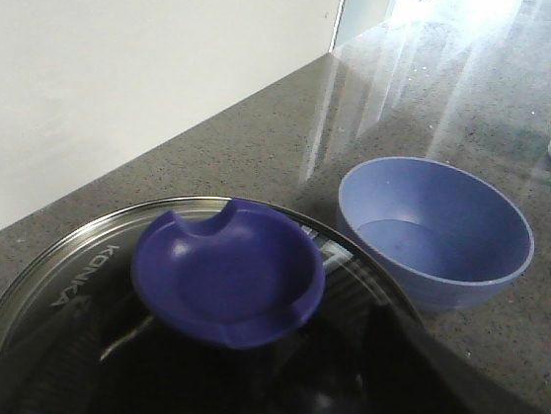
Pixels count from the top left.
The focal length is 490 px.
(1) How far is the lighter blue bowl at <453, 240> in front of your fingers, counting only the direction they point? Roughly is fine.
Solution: It's 0.30 m.
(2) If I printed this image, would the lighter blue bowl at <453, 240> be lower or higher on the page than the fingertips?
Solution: The lighter blue bowl at <453, 240> is higher in the image.
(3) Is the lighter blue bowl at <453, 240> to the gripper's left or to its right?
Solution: Looks like right.
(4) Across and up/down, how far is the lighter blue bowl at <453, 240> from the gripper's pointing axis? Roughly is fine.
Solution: Shift 0.20 m to the right and 0.12 m down.
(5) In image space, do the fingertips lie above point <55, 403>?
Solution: Yes.
